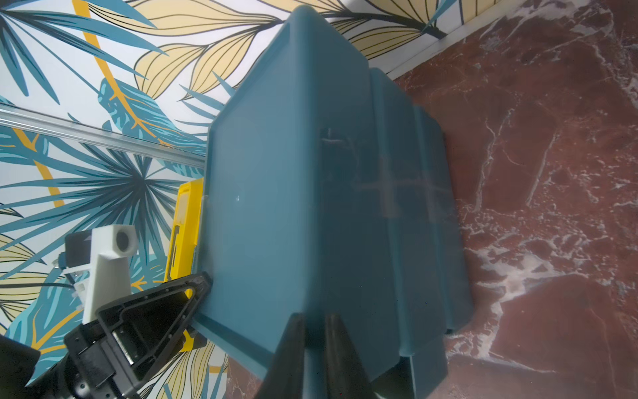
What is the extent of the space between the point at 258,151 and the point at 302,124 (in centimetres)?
5.9

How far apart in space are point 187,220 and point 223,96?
26.2cm

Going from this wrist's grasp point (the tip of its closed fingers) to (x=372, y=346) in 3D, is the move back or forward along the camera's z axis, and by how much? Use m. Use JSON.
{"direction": "forward", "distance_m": 0.024}

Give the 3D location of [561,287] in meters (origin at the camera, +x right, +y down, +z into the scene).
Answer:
(0.214, 0.073, 0.193)

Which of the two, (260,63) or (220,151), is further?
(220,151)

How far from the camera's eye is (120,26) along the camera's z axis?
315mm

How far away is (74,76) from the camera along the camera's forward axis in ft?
1.327

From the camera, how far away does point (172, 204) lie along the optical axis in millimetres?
669

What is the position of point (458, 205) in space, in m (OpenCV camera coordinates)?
(0.170, 0.010, 0.261)

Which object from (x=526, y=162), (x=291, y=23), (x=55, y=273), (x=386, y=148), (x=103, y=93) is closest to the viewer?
(x=291, y=23)

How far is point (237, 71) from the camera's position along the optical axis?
0.388 metres

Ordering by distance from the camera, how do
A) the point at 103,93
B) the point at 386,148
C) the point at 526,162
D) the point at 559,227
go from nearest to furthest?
the point at 386,148, the point at 559,227, the point at 526,162, the point at 103,93

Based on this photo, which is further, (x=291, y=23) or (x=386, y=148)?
(x=386, y=148)

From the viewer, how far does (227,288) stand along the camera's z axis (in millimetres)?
187

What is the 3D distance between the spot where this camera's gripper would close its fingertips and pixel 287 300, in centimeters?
2.3

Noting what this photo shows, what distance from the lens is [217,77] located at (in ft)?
1.320

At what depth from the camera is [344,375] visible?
0.205 feet

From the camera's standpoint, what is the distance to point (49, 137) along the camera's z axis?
1.728 ft

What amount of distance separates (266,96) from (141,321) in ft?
0.672

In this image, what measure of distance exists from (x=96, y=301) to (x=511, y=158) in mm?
422

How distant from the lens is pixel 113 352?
0.573ft

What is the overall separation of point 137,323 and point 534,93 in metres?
0.420

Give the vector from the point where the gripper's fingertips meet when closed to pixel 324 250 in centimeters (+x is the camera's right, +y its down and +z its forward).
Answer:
(0.5, -2.6, 1.3)

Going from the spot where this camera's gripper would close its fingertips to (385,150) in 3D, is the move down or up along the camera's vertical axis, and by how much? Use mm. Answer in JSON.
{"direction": "up", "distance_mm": 82}

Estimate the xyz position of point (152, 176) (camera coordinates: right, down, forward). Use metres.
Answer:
(-0.464, -0.053, 0.646)

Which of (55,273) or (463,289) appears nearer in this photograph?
(463,289)

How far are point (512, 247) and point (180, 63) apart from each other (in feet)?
1.679
